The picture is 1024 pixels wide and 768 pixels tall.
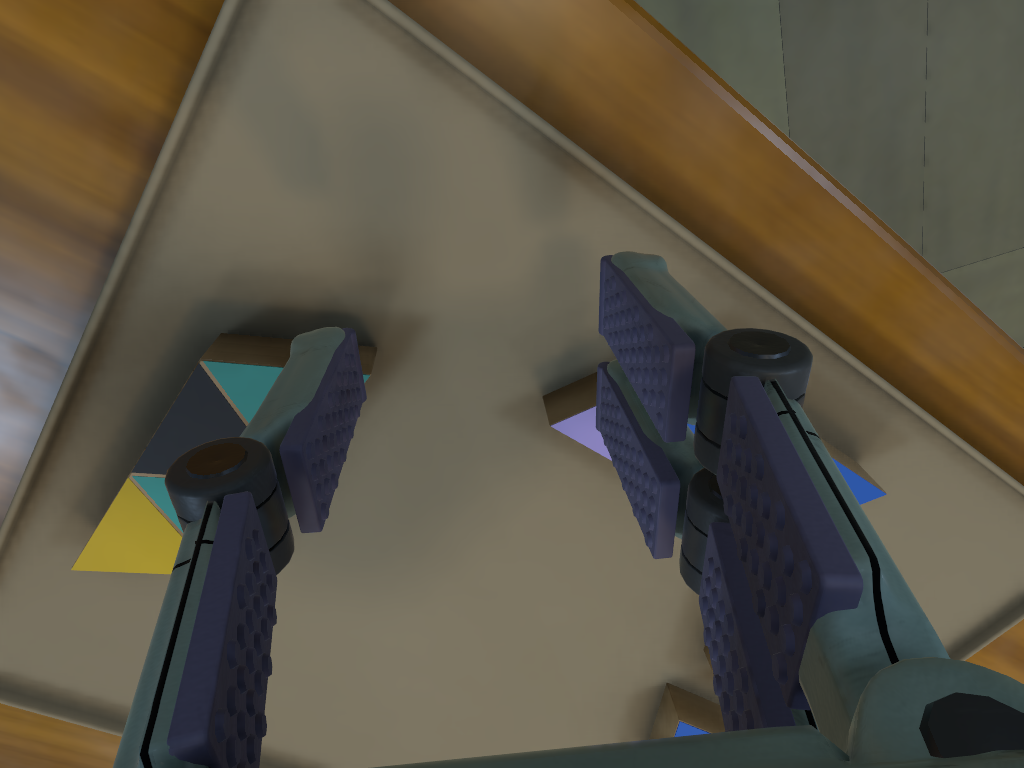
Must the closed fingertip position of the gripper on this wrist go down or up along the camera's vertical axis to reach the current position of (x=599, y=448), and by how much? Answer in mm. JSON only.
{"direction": "down", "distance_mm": 20}

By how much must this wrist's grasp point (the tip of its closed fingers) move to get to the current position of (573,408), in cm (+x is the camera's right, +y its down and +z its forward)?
(2.6, 0.7, 7.3)

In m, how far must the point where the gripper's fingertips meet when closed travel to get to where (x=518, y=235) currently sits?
0.077

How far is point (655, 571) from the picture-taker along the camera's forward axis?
26.4 cm

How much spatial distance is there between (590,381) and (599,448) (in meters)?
0.023

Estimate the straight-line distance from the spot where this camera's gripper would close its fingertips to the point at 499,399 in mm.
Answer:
88

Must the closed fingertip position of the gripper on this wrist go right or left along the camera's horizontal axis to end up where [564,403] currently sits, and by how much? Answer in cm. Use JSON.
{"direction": "right", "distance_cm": 2.4}

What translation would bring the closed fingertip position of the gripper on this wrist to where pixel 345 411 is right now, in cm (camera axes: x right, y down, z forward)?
(-2.8, 0.4, -0.4)

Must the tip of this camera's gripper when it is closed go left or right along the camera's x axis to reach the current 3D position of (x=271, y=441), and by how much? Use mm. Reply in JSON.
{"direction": "left", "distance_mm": 34}

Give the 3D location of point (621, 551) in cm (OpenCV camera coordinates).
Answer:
(4.5, 6.9, 25.7)

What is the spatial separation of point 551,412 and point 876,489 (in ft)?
0.406

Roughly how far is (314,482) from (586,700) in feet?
0.823

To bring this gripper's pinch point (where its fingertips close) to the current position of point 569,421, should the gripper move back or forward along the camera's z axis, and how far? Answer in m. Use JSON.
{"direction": "forward", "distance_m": 0.070}

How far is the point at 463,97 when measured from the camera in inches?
6.74

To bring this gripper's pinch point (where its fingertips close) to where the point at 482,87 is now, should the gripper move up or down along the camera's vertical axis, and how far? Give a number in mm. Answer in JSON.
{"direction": "up", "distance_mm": 79}

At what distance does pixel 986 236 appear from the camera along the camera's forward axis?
1.017m

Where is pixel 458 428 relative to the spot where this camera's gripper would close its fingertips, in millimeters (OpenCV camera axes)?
(-13, 15, 92)

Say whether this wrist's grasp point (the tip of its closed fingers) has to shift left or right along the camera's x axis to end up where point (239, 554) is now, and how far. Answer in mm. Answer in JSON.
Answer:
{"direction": "left", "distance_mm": 28}

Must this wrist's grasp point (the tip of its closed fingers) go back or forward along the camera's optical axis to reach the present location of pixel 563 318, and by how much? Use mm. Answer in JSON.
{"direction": "forward", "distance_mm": 75}

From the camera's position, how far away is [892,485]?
9.92 inches
